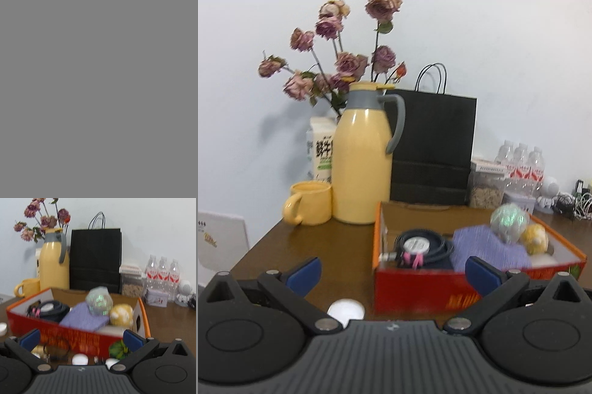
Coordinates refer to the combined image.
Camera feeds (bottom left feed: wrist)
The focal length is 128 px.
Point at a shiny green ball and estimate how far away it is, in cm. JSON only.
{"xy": [99, 302], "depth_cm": 29.1}
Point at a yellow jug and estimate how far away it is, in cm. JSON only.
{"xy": [54, 265], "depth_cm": 50.9}
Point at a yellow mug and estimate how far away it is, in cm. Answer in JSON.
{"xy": [27, 287], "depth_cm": 55.3}
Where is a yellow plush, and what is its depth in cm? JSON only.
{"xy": [122, 314], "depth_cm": 26.8}
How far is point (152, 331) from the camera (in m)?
0.328
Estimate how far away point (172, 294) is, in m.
0.539
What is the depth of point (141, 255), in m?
0.587
